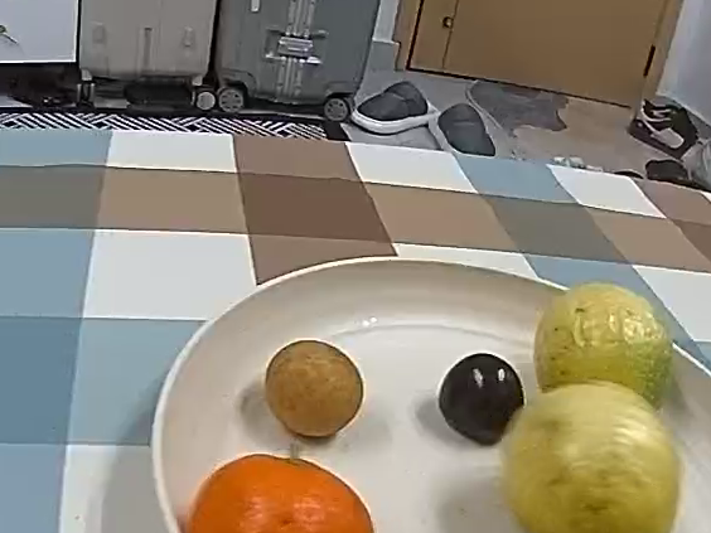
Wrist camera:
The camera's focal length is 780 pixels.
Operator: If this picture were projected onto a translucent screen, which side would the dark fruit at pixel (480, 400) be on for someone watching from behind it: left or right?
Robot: Left.
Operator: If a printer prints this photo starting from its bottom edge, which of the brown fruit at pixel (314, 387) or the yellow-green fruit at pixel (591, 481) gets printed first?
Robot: The yellow-green fruit.
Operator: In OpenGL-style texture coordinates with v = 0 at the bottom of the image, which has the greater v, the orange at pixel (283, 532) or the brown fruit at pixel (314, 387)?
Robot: The brown fruit.
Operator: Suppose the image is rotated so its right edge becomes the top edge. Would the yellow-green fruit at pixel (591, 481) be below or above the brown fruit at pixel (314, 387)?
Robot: Above.
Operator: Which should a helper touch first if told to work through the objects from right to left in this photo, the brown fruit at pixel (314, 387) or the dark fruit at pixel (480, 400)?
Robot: The dark fruit.
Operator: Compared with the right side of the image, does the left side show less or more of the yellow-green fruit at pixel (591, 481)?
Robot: Less.
